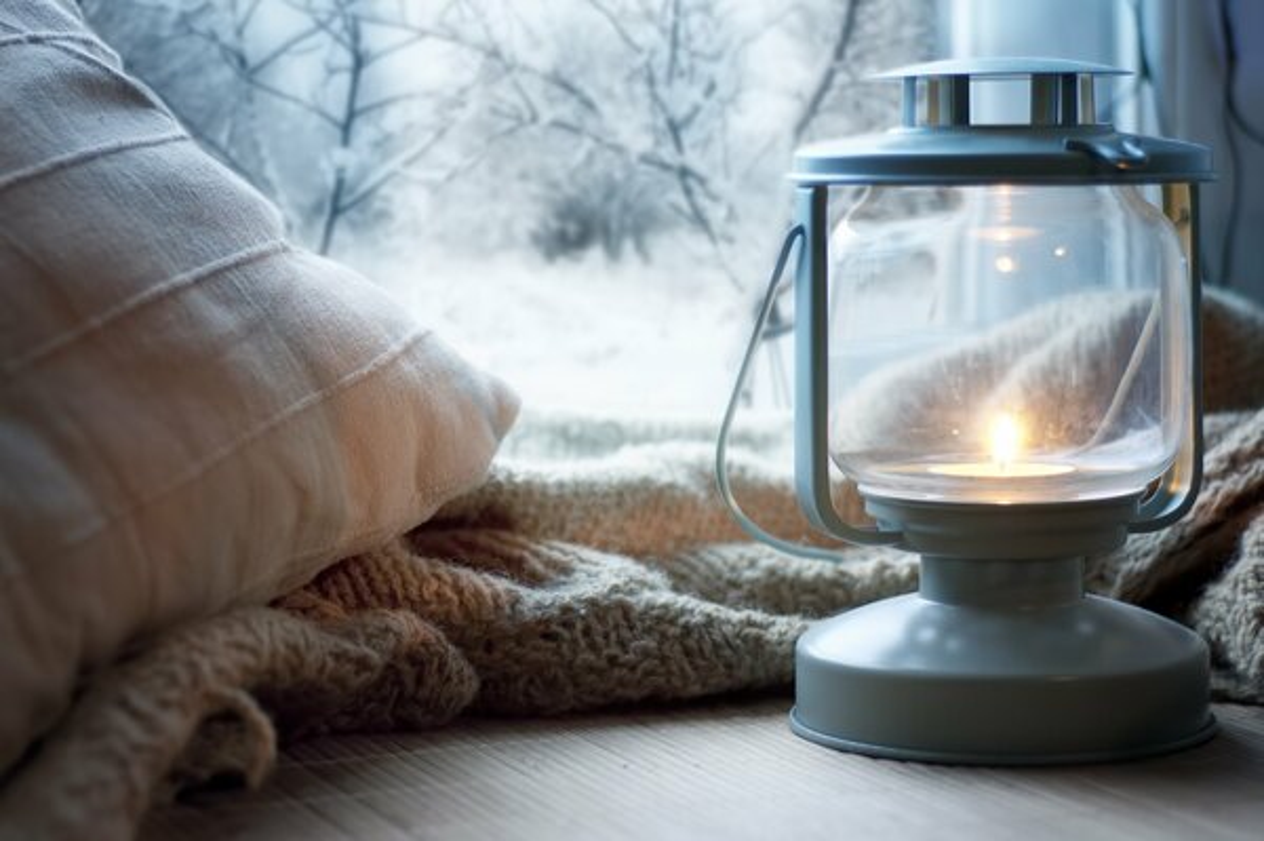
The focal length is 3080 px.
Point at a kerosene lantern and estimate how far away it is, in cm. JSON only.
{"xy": [995, 420], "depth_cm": 101.7}
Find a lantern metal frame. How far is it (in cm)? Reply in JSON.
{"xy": [989, 559], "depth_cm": 97.4}
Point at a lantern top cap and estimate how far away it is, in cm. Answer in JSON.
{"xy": [1001, 68], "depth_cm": 95.7}
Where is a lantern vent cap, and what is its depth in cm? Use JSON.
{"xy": [1001, 146], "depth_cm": 93.6}
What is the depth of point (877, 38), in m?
1.29
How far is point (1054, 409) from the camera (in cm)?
102.3
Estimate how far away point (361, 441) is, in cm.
96.2
